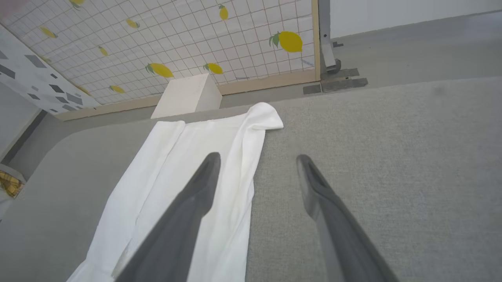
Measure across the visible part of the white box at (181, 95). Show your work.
True size ≈ 25.5 cm
Edges: (160, 99), (218, 90)
Size in the image = √((218 - 160)² + (99 - 90)²) = 59 px
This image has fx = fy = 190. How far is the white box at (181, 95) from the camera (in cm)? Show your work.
Distance from the camera = focal length × true size / size in the image = 190 × 25.5 / 59 = 82.1 cm
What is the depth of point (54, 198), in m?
0.368
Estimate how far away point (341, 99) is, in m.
0.310
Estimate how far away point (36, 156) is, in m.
1.225
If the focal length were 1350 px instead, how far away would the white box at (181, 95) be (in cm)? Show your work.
Distance from the camera = focal length × true size / size in the image = 1350 × 25.5 / 59 = 583.5 cm
